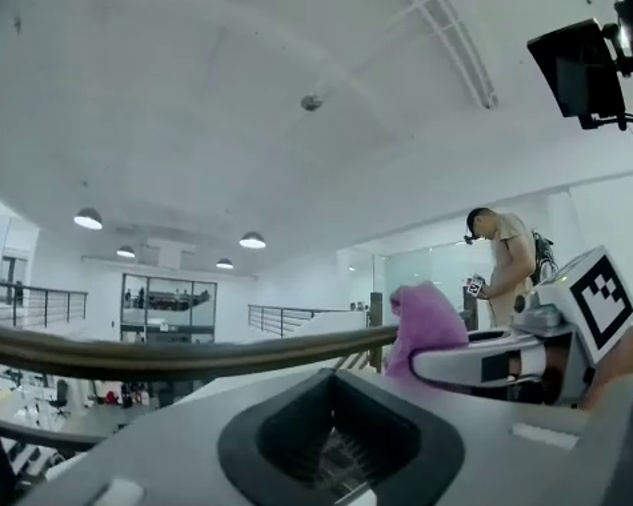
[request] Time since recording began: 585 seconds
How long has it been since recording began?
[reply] It has been 585 seconds since recording began.
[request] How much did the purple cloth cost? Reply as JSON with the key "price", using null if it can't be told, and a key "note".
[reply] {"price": null, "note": "The photo doesn't show what the cloth cost."}
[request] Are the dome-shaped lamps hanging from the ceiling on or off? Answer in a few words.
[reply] They are on
[request] Estimate the distance from the camera to the handrail seen at (x=165, y=360). Roughly is fine.
[reply] 1 foot.
[request] Distance of the surface at (x=288, y=157) from the lens? Roughly is fine.
[reply] Depth: 11 feet.
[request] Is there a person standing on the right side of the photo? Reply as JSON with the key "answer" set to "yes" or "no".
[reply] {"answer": "yes"}
